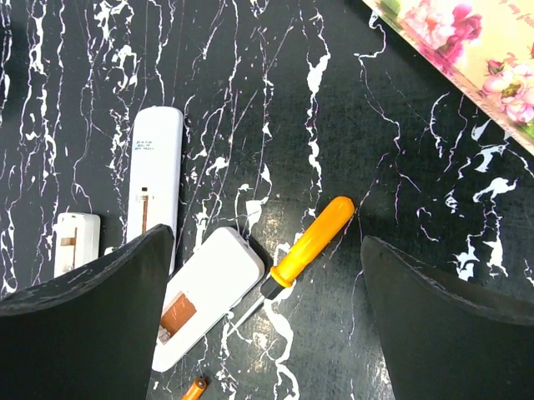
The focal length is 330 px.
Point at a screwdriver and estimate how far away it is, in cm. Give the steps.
Position in the image: (340, 210)
Opposite edges: (281, 260), (298, 275)
Apparent size = sqrt((298 - 281)^2 + (275 - 260)^2) = 23 px
Actual size: about 1.5 cm
Depth = focal length * actual size / apparent size = 330 * 1.5 / 23 = 21.5 cm
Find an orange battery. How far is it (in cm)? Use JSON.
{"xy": [198, 385], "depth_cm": 25.8}
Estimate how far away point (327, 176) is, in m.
0.229
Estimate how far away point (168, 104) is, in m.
0.284
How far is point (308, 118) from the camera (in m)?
0.235
